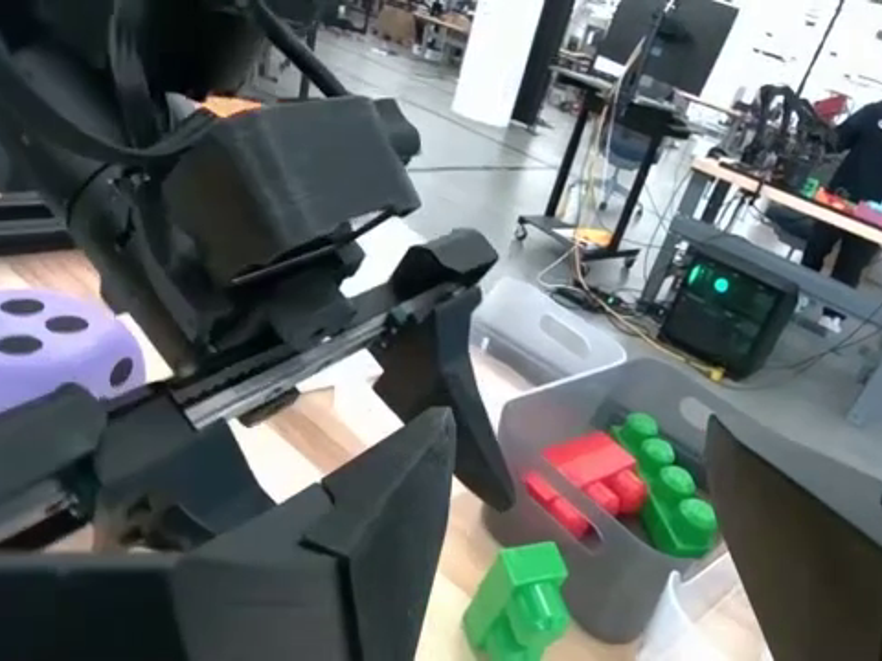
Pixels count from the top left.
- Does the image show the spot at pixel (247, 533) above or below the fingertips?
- Below
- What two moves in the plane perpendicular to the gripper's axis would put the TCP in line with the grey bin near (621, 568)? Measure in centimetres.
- 3.9 centimetres to the right; 16.8 centimetres down
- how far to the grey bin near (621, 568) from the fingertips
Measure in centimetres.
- About 23.0 centimetres
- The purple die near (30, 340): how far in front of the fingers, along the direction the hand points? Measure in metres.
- About 0.169 metres
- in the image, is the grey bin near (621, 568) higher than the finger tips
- No
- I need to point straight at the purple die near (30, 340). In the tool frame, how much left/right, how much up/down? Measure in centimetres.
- 24.9 centimetres to the left; 4.8 centimetres down
